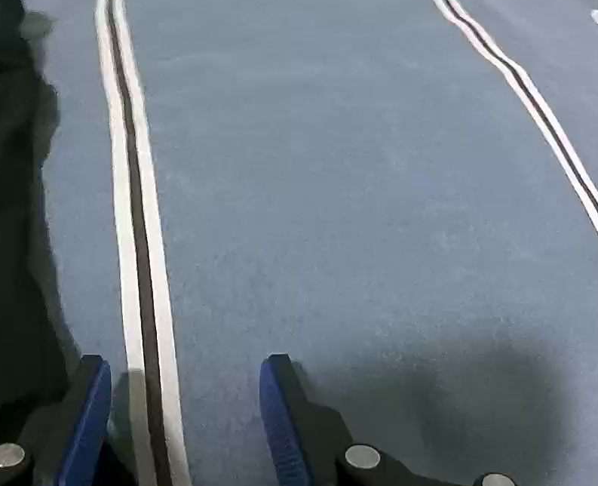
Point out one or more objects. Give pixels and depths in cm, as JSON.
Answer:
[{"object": "bedspread", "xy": [334, 102], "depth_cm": 19.4}]

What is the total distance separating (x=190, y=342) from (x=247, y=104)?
0.337ft

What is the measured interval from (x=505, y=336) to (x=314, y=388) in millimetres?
72

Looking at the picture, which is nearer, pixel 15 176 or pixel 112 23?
pixel 15 176

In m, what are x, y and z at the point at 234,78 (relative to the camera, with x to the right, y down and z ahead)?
(-0.027, -0.074, 0.198)

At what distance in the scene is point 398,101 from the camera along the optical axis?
197mm

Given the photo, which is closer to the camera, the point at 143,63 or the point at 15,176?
the point at 15,176

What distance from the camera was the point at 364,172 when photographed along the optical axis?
0.178 m

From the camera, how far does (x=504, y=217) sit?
174 millimetres

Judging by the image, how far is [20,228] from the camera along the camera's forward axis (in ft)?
0.484

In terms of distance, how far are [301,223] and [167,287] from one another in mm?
52

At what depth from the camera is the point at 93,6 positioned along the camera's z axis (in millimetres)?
224

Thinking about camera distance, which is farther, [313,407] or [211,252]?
[211,252]

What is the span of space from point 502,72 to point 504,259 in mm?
106

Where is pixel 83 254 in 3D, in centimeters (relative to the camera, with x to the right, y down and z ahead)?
(-7.8, 0.4, 15.6)

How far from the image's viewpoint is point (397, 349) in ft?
0.489

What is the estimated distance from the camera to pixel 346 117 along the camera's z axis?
19.1 centimetres

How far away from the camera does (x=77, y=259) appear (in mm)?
155
